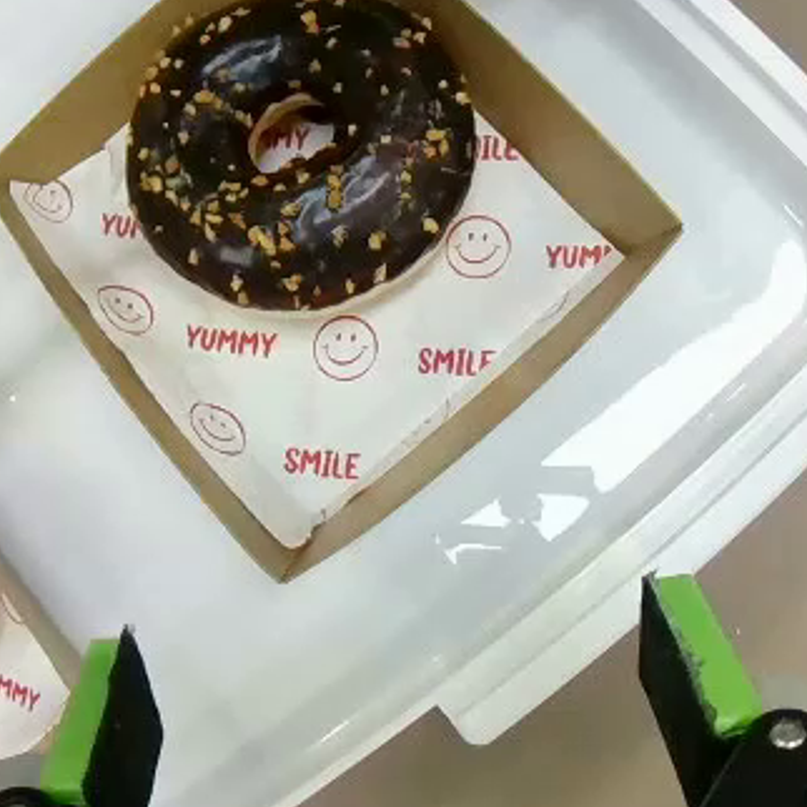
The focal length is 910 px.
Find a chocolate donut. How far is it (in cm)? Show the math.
Pixel: (301, 236)
Opposite edges: (129, 147), (474, 147)
Span in the image = 474 − 129 = 345 px
True span ≈ 8.8 cm
Depth = focal length × true span ÷ span in the image = 910 × 8.8 ÷ 345 = 23.2 cm
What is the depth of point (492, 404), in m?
0.23
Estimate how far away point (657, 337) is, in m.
0.23
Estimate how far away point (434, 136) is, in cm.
21.6
